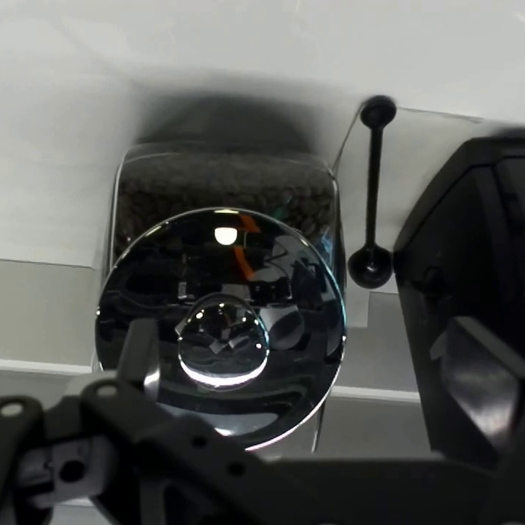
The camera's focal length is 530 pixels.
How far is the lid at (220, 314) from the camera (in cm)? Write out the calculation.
Physical span ~ 12.3 cm
Opposite edges: (115, 265), (337, 369)
Span in pixels = sqrt((337 - 115)**2 + (369 - 265)**2) = 245 px
Distance = focal length * physical span / span in pixels = 530 * 12.3 / 245 = 26.6 cm
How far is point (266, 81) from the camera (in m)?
0.327
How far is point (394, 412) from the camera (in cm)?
46.6
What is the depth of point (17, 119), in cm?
36.3
